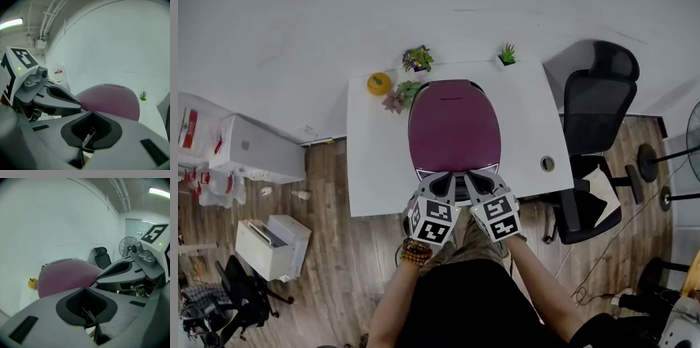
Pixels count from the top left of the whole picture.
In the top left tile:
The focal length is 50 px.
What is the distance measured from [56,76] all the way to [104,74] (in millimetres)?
1143

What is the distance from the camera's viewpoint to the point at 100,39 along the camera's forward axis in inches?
19.13

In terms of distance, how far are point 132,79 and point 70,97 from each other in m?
0.565

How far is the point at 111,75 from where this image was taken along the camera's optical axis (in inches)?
20.44

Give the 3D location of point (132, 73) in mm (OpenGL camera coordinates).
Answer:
(457, 116, -352)

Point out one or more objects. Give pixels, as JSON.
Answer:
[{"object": "lid", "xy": [113, 100]}]

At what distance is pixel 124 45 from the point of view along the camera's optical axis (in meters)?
0.329

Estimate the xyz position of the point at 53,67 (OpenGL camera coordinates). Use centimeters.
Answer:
(-82.9, 44.7, -118.4)

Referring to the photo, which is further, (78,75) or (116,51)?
(78,75)

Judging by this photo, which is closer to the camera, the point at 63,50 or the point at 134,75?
the point at 134,75

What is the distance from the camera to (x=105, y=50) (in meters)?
0.487

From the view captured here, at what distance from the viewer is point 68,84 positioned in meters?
1.364

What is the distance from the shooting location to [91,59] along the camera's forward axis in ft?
2.159

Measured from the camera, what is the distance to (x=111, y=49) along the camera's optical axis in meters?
0.439

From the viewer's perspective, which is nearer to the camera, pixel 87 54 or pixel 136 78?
pixel 136 78

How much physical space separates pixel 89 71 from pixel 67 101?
2.246 ft

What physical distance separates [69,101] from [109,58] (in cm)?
58.9

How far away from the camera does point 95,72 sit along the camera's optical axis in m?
0.663
